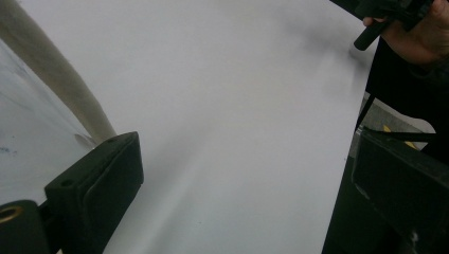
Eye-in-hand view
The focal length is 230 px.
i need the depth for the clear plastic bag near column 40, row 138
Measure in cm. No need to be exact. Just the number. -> 17
